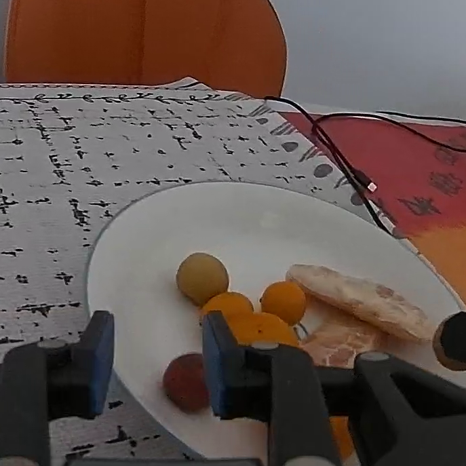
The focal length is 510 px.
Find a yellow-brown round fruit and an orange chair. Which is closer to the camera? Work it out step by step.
Yellow-brown round fruit: at (201, 276), depth ≈ 25.1 cm
Orange chair: at (144, 11), depth ≈ 75.3 cm
Comparison: 25.1 < 75.3
Closer: yellow-brown round fruit
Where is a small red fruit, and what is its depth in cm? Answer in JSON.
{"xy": [186, 381], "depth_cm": 19.8}
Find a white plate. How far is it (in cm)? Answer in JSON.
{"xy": [235, 218], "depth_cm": 29.8}
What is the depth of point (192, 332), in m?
0.242
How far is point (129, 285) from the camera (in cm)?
23.6
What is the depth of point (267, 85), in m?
0.806
